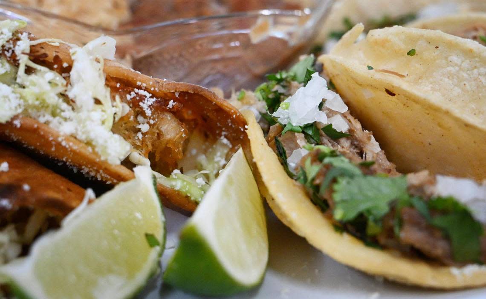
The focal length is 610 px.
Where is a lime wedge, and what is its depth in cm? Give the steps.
Pixel: (223, 237)
Edges: (202, 294), (243, 154)
Size in the image = √((243 − 202)² + (294 − 154)²) = 146 px
Actual size ≈ 4.4 cm
Distance = focal length × actual size ÷ size in the image = 610 × 4.4 ÷ 146 = 18.4 cm
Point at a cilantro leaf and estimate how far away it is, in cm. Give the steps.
Pixel: (366, 196)
Edges: (334, 202), (406, 186)
Size in the image = √((406 − 334)² + (202 − 186)²) = 74 px
Actual size ≈ 2.2 cm
Distance = focal length × actual size ÷ size in the image = 610 × 2.2 ÷ 74 = 18.1 cm
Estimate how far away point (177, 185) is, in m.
0.21
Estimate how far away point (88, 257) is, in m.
0.17
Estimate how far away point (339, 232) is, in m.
0.19
